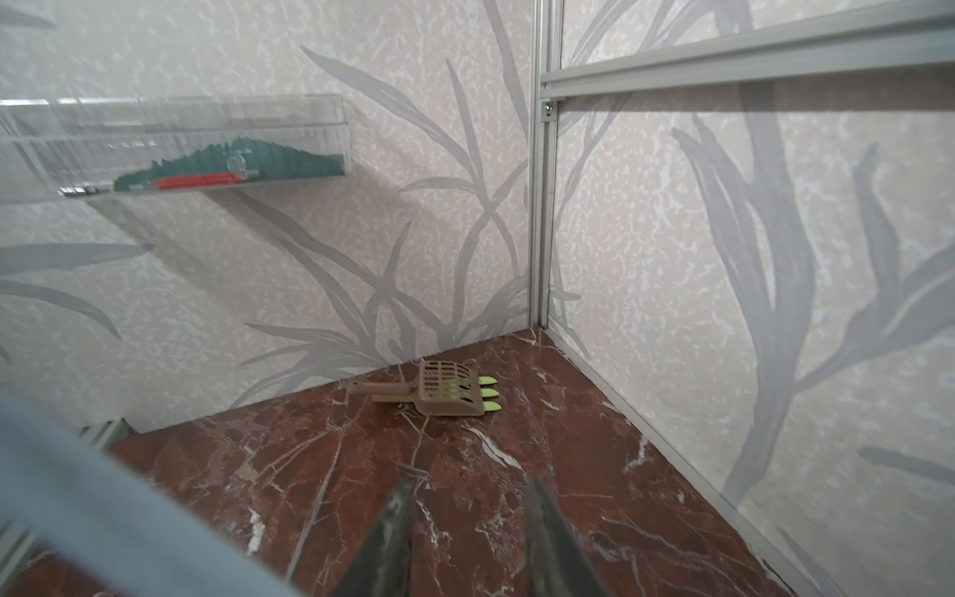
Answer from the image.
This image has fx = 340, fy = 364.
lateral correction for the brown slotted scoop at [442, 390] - Left
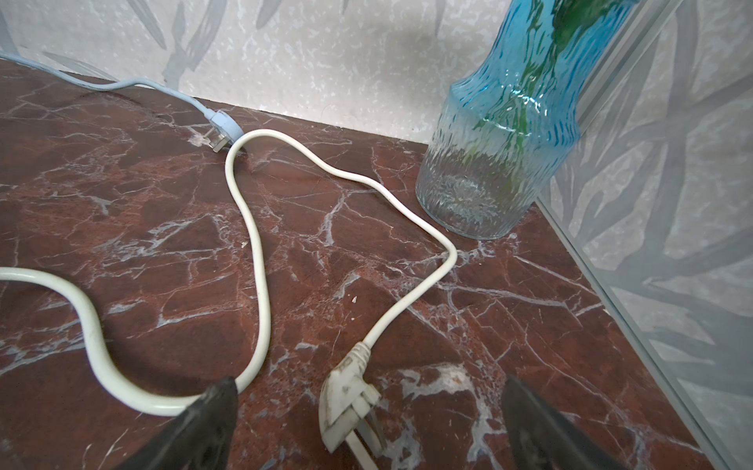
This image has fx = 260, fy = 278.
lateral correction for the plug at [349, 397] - Left
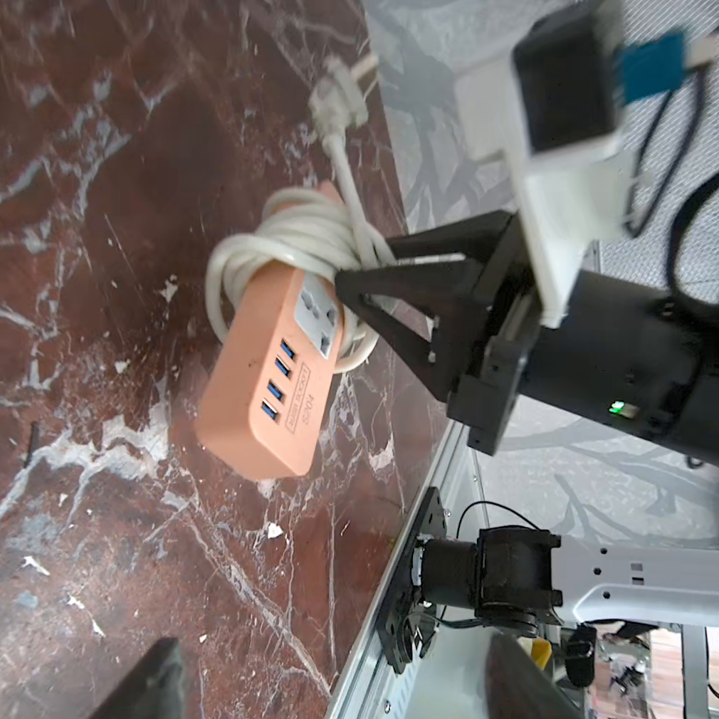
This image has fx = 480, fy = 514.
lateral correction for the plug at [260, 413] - Left
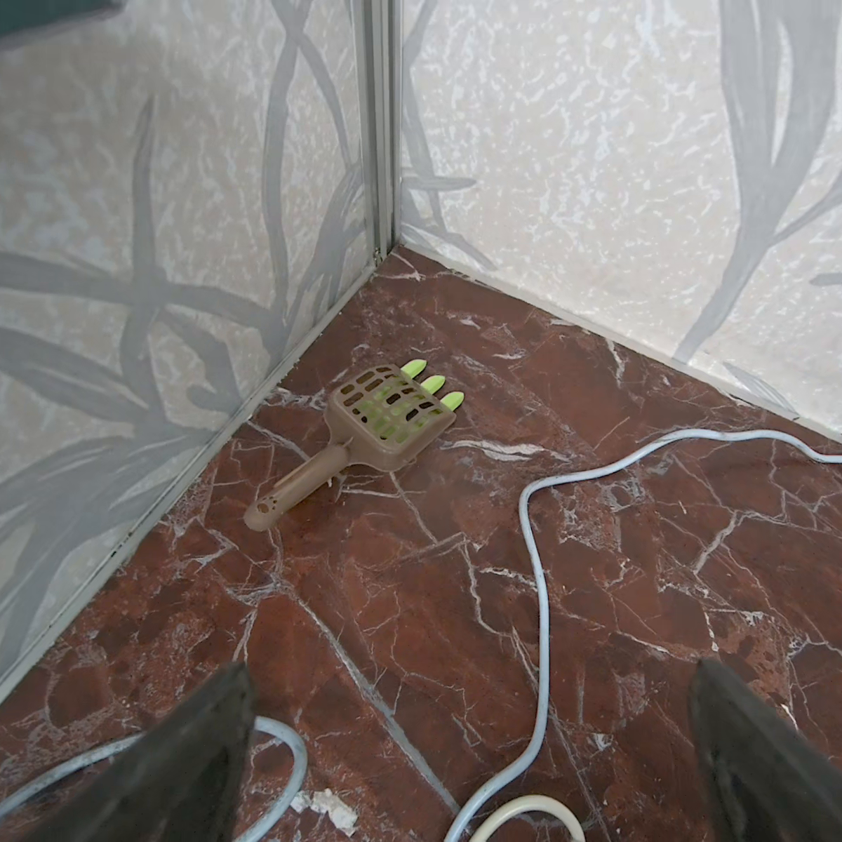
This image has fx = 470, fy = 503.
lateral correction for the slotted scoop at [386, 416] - Left
